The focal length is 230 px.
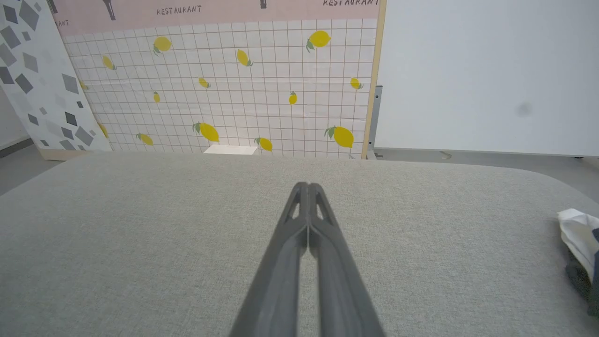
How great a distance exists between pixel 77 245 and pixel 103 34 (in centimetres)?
101.4

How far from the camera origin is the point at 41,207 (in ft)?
1.12

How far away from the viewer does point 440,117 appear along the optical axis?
3.283 feet

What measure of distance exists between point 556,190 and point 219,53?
3.242 ft

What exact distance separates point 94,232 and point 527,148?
1489 mm

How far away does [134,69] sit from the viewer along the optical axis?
93.4 cm

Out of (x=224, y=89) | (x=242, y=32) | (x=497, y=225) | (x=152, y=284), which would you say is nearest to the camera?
(x=152, y=284)

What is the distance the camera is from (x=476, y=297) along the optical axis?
19.9cm

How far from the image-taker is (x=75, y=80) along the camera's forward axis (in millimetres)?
990

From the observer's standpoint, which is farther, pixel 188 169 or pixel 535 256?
pixel 188 169

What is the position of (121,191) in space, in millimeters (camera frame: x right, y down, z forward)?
(-287, 37, 366)

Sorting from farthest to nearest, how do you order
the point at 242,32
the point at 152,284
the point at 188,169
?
1. the point at 242,32
2. the point at 188,169
3. the point at 152,284

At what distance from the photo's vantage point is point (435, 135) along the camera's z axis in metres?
1.04

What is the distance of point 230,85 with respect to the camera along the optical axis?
2.984 feet

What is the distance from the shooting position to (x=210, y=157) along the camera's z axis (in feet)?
1.55

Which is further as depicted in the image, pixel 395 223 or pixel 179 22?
pixel 179 22

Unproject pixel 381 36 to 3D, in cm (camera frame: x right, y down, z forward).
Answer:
(27.2, -43.5, 75.0)

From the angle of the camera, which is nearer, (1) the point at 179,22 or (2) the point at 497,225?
(2) the point at 497,225

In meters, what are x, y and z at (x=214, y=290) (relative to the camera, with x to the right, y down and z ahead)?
(-0.080, 0.116, 0.216)

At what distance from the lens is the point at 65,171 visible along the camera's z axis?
455mm

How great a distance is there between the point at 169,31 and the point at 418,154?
1.19m

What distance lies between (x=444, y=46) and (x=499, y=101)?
34.1cm

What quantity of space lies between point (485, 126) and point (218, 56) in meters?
1.15
